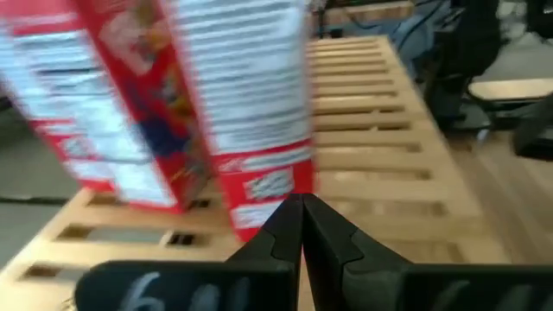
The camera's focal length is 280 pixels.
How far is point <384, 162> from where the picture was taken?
approximately 7.1 inches

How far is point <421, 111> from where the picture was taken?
approximately 8.8 inches

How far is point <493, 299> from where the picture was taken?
approximately 1.4 inches

